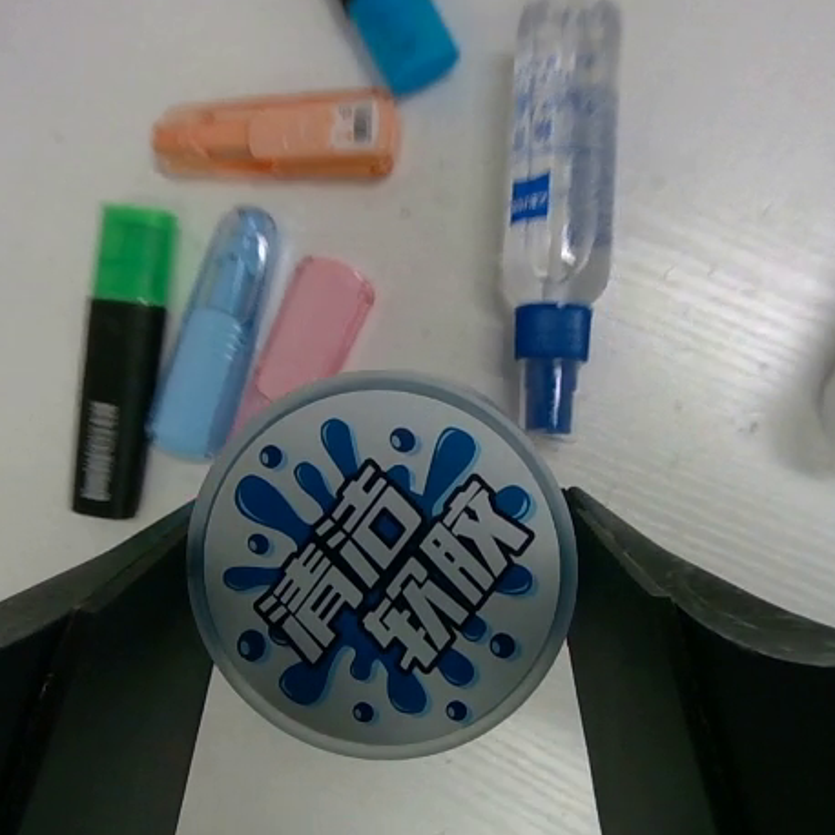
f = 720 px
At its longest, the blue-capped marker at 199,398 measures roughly 8 cm.
